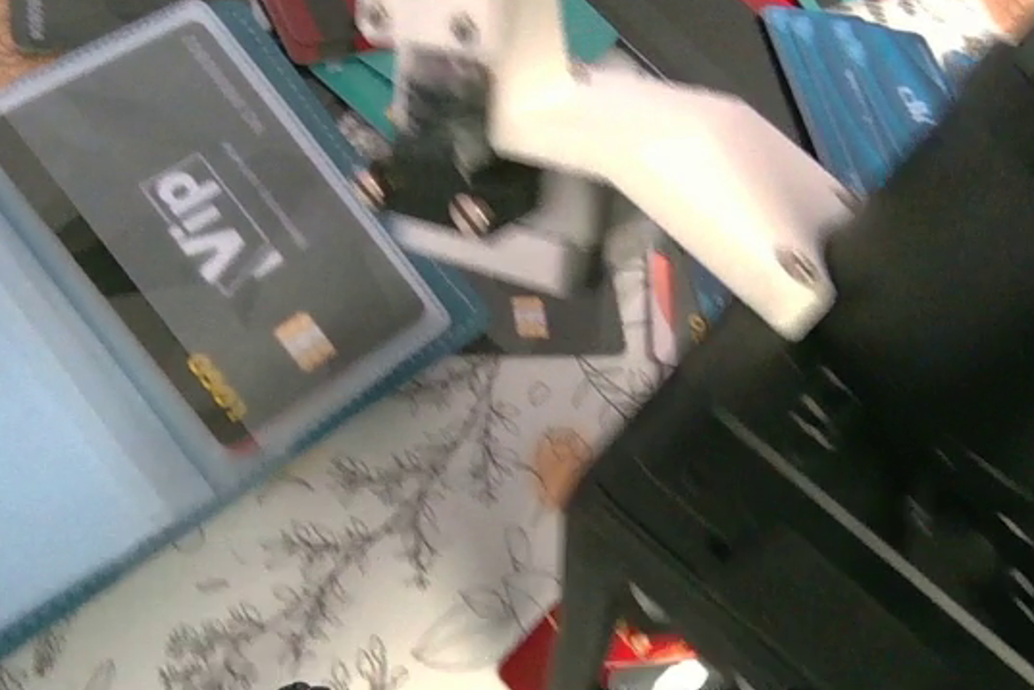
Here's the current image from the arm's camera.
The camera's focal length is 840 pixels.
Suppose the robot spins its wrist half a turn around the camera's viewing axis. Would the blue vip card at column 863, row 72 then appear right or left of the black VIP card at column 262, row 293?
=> left
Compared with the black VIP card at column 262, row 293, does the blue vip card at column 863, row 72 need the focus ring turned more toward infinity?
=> yes
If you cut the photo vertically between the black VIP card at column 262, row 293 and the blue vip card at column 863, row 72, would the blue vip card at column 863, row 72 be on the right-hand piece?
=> yes
